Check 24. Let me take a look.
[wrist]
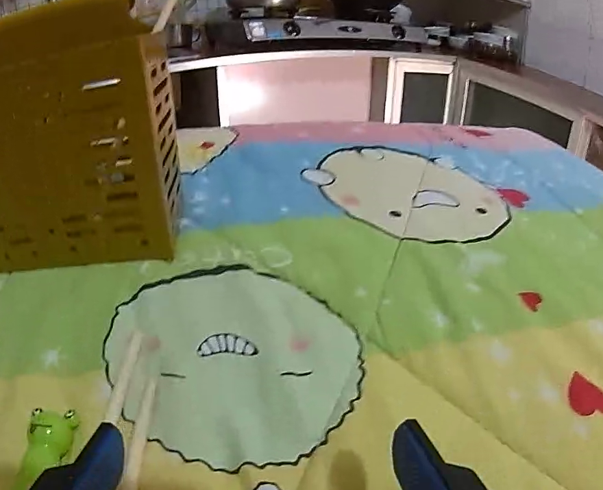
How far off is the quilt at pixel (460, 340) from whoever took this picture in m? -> 0.183
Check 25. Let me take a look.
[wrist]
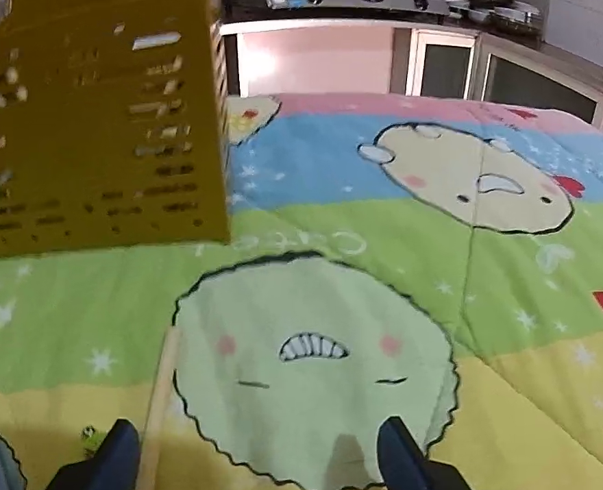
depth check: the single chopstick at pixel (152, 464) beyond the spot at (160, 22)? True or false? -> False
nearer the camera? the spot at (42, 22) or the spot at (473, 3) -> spot at (42, 22)
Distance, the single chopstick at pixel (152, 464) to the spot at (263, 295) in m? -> 0.086
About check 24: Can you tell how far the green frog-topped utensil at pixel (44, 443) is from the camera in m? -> 0.121
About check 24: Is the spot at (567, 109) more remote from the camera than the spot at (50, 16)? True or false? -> True
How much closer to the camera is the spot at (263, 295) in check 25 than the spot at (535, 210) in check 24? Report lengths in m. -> 0.109
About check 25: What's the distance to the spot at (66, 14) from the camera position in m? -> 0.141
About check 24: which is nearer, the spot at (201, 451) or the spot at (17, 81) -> spot at (201, 451)
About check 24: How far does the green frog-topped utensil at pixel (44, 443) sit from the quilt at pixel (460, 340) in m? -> 0.182
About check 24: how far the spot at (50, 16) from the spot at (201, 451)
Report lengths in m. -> 0.275
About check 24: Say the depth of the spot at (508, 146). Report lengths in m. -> 0.407
